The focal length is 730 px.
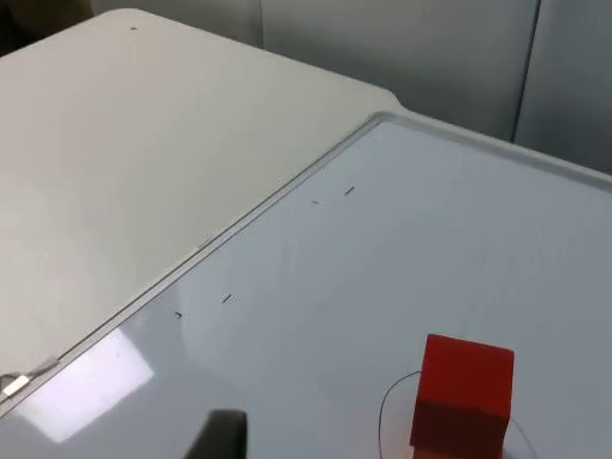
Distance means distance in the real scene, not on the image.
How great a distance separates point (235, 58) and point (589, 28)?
1.421ft

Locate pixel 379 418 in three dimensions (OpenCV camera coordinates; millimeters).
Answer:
(51, 132, 506)

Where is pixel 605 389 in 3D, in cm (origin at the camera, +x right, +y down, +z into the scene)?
(21.0, 11.4, 52.5)

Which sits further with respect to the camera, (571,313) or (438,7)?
(438,7)

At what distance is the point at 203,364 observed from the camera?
54.8 cm

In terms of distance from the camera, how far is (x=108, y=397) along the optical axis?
20.67 inches

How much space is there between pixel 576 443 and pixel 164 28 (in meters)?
0.80

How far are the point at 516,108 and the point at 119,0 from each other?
69.8 centimetres

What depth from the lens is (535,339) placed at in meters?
0.56

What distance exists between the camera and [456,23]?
848 mm

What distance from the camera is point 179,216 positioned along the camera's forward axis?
2.309ft

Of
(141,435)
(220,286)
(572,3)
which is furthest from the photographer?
(572,3)

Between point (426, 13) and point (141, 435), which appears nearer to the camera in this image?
point (141, 435)

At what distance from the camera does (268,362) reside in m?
0.55

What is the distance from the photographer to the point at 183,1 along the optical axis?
1122 mm

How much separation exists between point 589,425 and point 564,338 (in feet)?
0.27

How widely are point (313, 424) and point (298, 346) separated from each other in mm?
74

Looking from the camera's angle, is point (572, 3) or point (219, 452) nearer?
point (219, 452)

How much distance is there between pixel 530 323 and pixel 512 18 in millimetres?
374

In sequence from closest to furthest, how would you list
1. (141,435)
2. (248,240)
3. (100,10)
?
(141,435) → (248,240) → (100,10)

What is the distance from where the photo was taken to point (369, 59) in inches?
37.47

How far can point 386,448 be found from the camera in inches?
19.21

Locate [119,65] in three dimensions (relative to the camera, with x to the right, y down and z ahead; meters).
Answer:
(-0.243, -0.214, 0.963)
